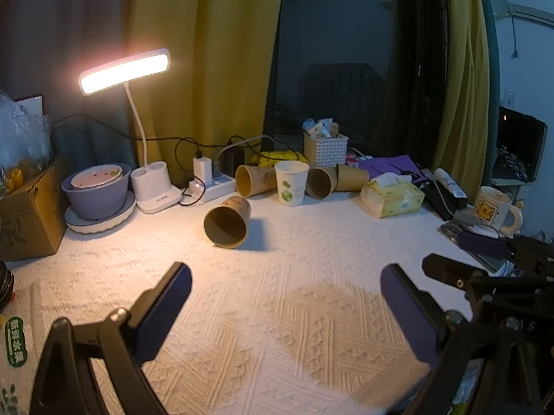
<question>To set a sponge in the same half of the image as the desk lamp, should the robot put it in the left or right half?</question>
<answer>left</answer>
<question>Imagine wiping the image blank with a sideways stroke beginning at the right border. Does the plate located at (x=83, y=227) vanish ahead of the centre point?</question>
<answer>no</answer>
<question>Would a gripper starting at the left edge of the image have less or more risk of hitting the purple bowl located at (x=98, y=202) than one at the right edge?</question>
<answer>more</answer>
